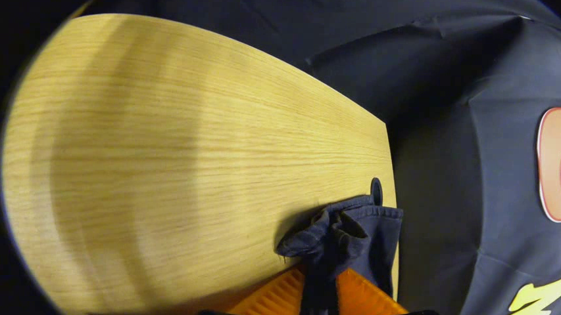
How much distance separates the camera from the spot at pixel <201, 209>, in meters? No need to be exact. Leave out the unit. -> 0.10
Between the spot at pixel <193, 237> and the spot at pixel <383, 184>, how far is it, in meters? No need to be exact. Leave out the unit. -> 0.33
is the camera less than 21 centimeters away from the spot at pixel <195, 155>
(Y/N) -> Y.
